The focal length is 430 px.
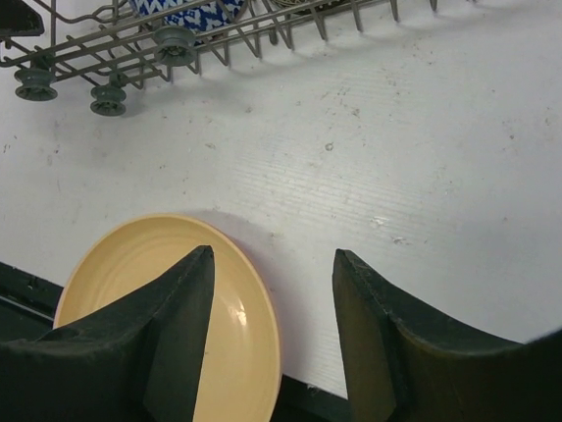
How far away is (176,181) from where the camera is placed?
36.9 centimetres

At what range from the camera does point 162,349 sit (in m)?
0.082

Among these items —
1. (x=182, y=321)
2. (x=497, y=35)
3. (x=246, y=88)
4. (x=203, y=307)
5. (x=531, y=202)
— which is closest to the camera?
(x=182, y=321)

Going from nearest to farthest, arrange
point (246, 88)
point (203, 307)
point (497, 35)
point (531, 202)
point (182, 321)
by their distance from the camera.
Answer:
point (182, 321) → point (203, 307) → point (531, 202) → point (497, 35) → point (246, 88)

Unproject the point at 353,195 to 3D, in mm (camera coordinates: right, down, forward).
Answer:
(55, -12, 322)

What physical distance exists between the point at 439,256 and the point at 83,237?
305 mm

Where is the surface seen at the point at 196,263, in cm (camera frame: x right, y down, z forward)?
(-2.4, 1.5, 12.2)

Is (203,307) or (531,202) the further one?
(531,202)

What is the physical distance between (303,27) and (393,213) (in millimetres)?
174

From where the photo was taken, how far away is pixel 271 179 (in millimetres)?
343

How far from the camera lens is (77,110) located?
0.413 meters

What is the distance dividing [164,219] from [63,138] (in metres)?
0.170

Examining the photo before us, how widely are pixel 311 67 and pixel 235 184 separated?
4.50 inches

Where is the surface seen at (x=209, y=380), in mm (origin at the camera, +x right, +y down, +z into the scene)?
(-53, 125, 317)

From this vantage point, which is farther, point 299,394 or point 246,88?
point 246,88

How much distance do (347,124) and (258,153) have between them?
76 mm

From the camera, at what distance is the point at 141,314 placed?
0.085m

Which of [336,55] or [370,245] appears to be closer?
[370,245]

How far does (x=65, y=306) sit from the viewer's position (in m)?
0.351

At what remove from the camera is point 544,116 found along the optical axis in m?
0.291

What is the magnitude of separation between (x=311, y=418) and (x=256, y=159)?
20.1 centimetres

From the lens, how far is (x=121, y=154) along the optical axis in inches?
15.36

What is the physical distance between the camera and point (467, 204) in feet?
0.978
